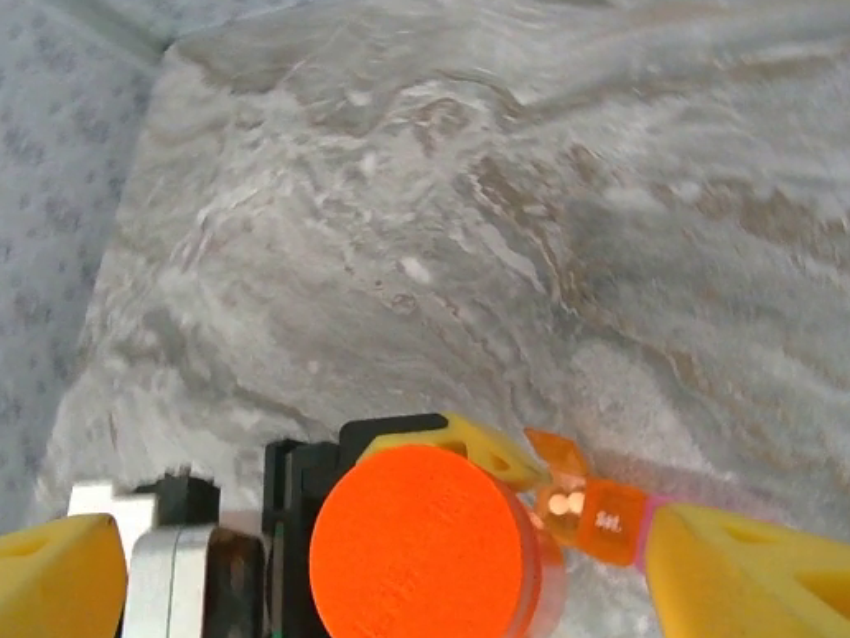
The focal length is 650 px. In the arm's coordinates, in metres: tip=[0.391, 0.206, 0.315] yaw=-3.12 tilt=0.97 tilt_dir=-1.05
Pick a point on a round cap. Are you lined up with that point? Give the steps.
Round cap: at (425, 571)
Going straight down, the gripper lands at: (534, 538)
Offset right in the picture ≈ -0.023 m
Offset up in the picture ≈ -0.006 m
Picture right, in the arm's axes = (cos(yaw), sin(yaw)) = (cos(-3.12), sin(-3.12)) = (-1.000, -0.022)
Picture up, in the arm's axes = (-sin(yaw), cos(yaw)) = (0.022, -1.000)
Move = offset right * picture right + offset up * picture up = -0.023 * (-1.000, -0.022) + (-0.006) * (0.022, -1.000) = (0.023, 0.007) m
Target = tip + move = (0.391, 0.206) + (0.023, 0.007) = (0.414, 0.213) m
Distance to move = sqrt(0.023^2 + 0.007^2) = 0.024 m
Lined up (within 0.02 m)? 0.024 >= 0.02, so no
